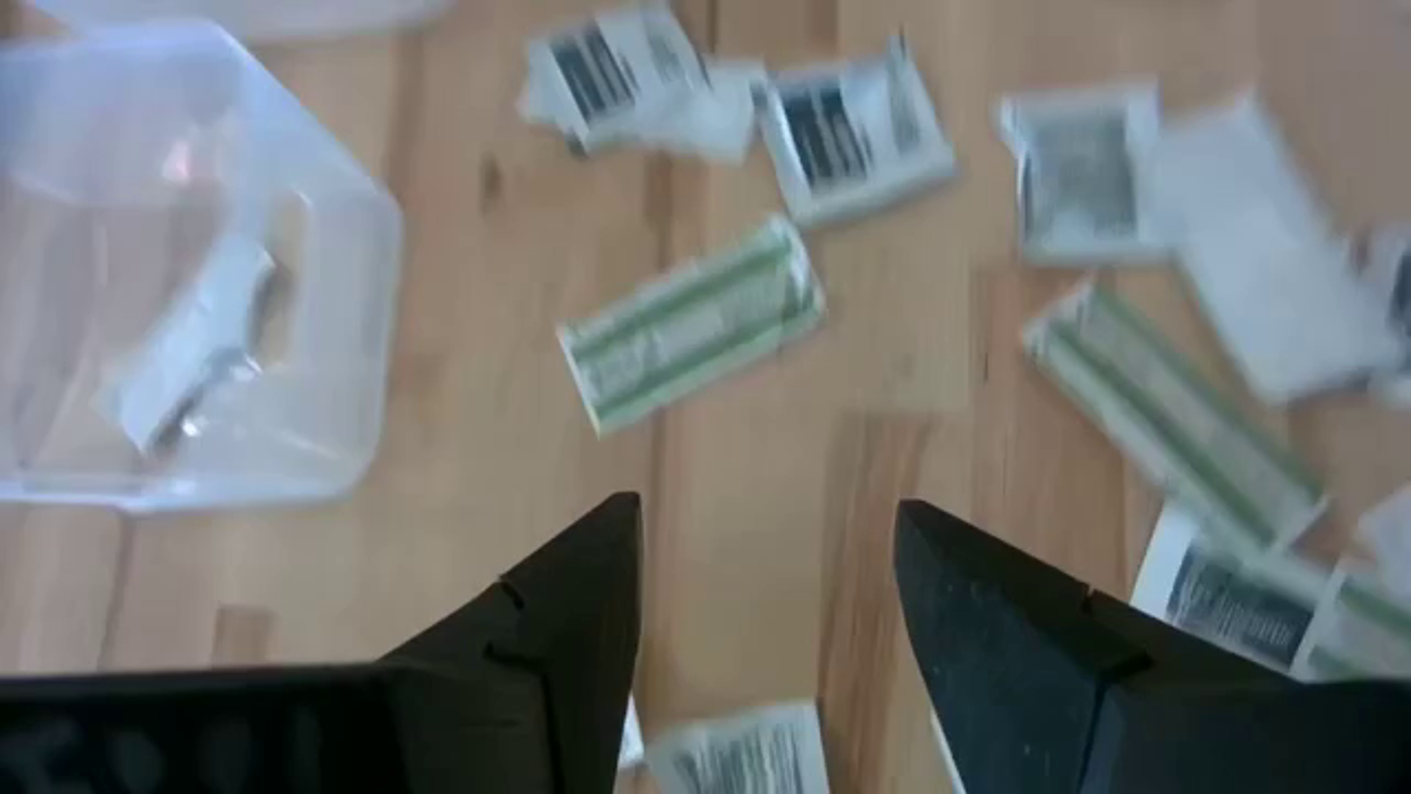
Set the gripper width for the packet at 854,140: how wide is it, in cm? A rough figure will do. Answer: 5 centimetres
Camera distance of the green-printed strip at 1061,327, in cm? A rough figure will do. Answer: 22 centimetres
